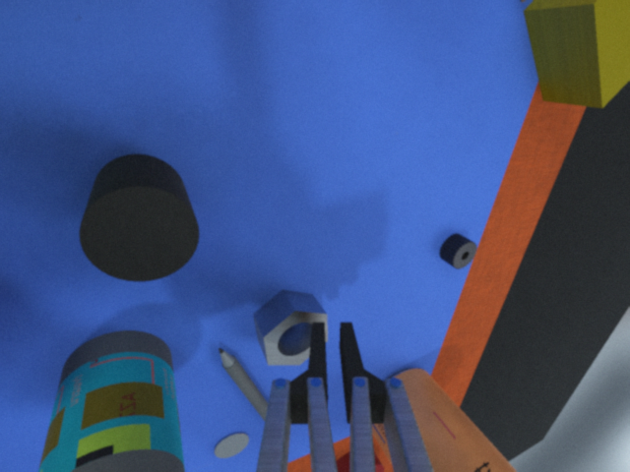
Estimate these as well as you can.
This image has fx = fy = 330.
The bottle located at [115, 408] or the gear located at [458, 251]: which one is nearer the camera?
The bottle
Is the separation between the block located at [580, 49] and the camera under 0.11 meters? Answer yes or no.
No
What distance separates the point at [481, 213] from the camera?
Around 0.245 meters
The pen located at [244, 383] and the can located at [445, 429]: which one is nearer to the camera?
The pen
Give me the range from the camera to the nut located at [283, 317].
Around 0.179 meters
